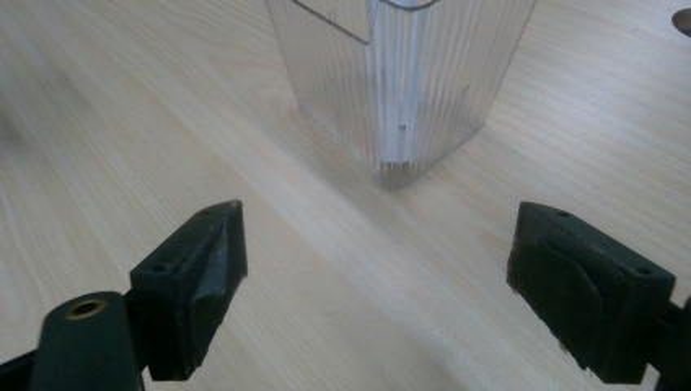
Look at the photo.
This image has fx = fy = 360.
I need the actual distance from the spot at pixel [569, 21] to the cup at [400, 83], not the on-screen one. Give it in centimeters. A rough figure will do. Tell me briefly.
Somewhere around 23 centimetres.
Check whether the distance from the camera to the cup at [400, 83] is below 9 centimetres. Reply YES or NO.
NO
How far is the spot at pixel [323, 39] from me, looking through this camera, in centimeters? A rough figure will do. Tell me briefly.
Around 16 centimetres.
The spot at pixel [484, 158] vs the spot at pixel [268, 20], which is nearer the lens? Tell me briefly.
the spot at pixel [484, 158]
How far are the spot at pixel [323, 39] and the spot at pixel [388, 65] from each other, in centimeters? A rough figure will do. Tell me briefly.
About 4 centimetres apart.
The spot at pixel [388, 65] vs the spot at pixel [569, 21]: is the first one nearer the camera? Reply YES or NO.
YES
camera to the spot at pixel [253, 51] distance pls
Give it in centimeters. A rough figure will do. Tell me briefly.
28 centimetres or so.
